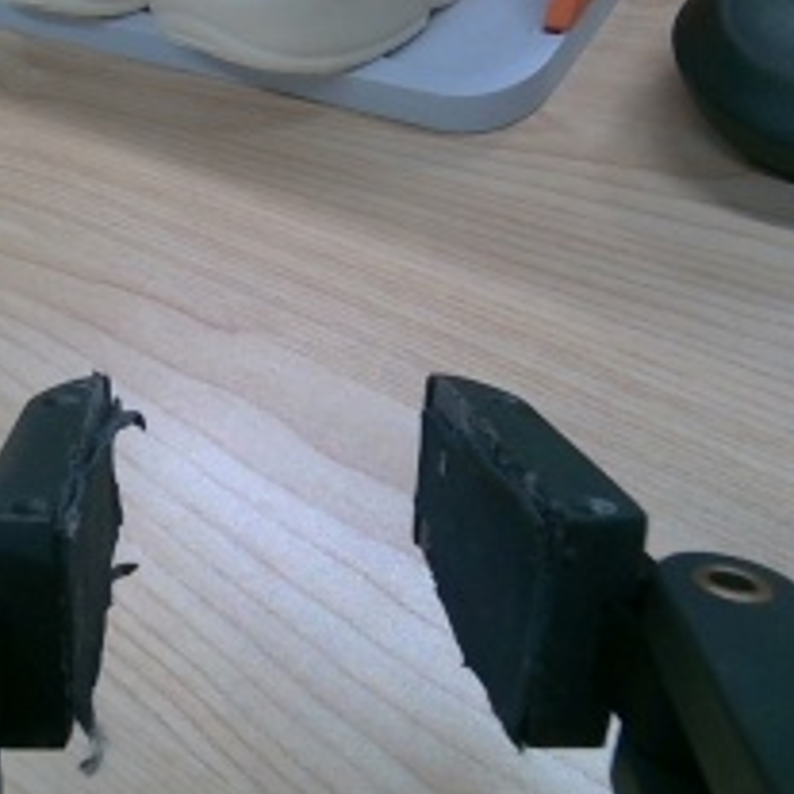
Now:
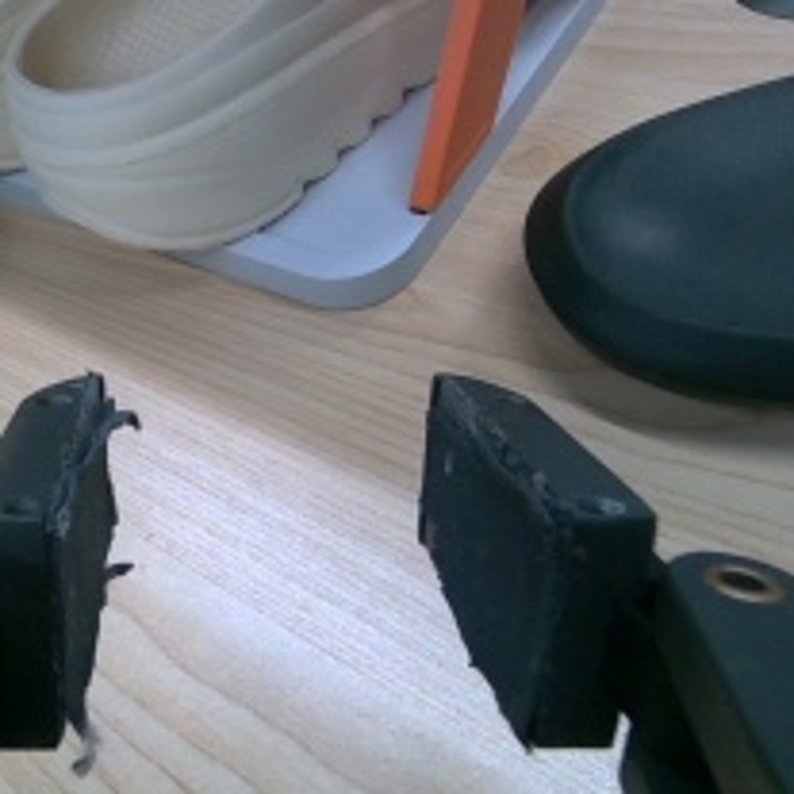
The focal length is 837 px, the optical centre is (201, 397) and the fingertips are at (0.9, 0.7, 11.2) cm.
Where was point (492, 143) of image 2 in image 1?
out of view
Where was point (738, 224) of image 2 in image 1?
out of view
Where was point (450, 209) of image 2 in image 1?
[585, 30]
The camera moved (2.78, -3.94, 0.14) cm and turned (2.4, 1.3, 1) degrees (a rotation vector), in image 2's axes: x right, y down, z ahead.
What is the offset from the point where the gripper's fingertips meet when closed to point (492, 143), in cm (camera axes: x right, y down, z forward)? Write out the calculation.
Same point in image 1: out of view, so can't triangulate
Estimated depth ≈ 23.9 cm
Right of the camera = (x - centre x) * depth / focal length = (492 - 201) * 23.9 / 837 = 8.3 cm
Down from the camera = (y - centre y) * depth / focal length = (143 - 397) * 23.9 / 837 = -7.3 cm
From the fingertips = (right, down, depth) - fingertips = (8.3, -7.3, 23.9) - (0.9, 0.7, 11.2) = (7.4, -8.0, 12.7) cm
Is that point where the fingertips would close? no
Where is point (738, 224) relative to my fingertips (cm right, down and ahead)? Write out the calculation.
Same point in image 1: out of view, so can't triangulate
Estimated depth ≈ 17.8 cm
Right of the camera = (x - centre x) * depth / focal length = (738 - 201) * 17.8 / 837 = 11.4 cm
Down from the camera = (y - centre y) * depth / focal length = (224 - 397) * 17.8 / 837 = -3.7 cm
From the fingertips = (right, down, depth) - fingertips = (11.4, -3.7, 17.8) - (0.9, 0.7, 11.2) = (10.5, -4.4, 6.6) cm
Is that point where the fingertips would close? no
